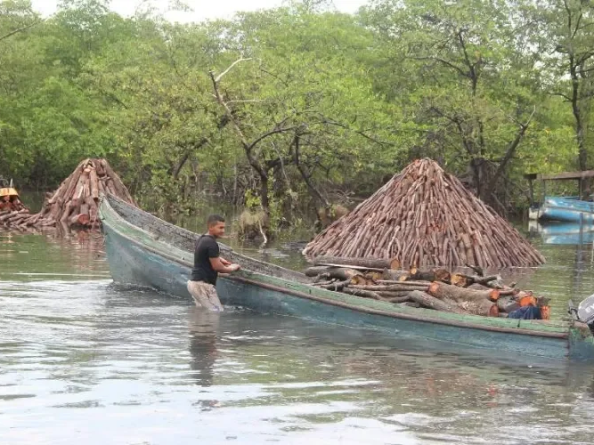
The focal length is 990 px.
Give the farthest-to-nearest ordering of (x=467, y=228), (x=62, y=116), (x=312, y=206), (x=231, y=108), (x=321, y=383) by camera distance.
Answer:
(x=62, y=116)
(x=312, y=206)
(x=231, y=108)
(x=467, y=228)
(x=321, y=383)

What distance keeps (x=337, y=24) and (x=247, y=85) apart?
3254cm

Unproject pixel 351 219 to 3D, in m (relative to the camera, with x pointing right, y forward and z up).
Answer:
(1.29, 23.62, 0.07)

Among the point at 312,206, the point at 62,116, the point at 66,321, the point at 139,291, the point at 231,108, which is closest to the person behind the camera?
the point at 66,321

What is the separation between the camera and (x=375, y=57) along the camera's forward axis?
171 ft

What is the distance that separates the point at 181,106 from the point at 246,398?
24.7 m

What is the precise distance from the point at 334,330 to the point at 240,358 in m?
2.24

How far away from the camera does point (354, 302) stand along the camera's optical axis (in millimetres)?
12823

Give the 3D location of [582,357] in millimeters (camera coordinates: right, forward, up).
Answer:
(3008, 10387, -1420)

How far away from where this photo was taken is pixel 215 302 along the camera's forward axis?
567 inches

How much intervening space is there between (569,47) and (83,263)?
111 feet

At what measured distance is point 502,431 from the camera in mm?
7599

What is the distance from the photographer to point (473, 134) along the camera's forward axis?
38401 millimetres

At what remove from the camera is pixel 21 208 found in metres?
36.8

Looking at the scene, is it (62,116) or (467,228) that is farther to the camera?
(62,116)

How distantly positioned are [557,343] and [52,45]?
62383 millimetres

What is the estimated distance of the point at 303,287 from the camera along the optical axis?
13610 mm

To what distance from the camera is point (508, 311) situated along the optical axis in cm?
1260

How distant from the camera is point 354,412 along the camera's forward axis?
818cm

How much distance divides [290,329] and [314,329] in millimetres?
313

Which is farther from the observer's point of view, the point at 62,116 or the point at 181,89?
the point at 62,116

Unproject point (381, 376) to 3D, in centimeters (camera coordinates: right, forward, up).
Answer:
(85, 991, -154)

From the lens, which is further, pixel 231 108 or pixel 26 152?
pixel 26 152
